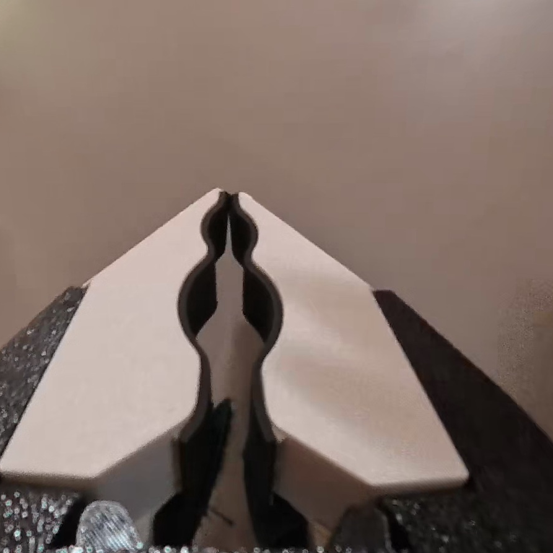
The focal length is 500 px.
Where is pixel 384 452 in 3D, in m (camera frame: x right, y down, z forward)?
(0.014, 0.023, 0.070)

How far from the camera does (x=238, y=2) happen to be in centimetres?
21.3

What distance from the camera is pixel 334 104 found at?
175mm

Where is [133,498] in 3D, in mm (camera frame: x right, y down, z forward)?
(-20, 30, 68)

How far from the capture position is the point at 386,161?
16.0 centimetres

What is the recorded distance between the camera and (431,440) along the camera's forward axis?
2.86 inches

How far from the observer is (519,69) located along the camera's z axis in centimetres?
15.2

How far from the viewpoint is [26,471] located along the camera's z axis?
6.3 centimetres

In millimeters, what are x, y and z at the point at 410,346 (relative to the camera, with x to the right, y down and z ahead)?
(22, 11, 87)

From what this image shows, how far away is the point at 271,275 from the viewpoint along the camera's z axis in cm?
10.1

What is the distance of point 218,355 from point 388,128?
9.2 cm

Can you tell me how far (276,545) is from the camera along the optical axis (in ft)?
0.449

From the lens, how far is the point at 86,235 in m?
0.205
